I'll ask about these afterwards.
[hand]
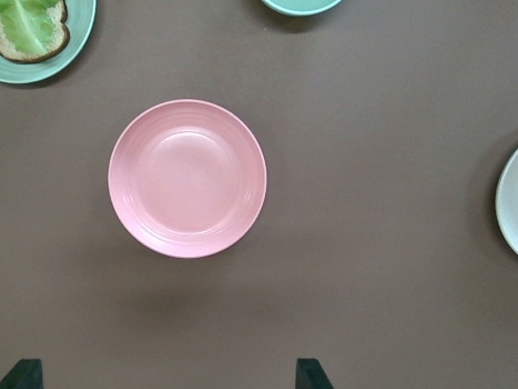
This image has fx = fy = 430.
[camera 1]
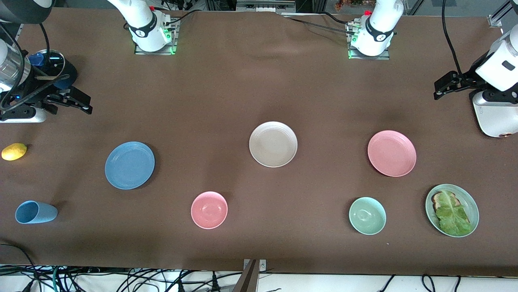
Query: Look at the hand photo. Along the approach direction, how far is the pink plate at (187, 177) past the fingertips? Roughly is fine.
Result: roughly 403 mm
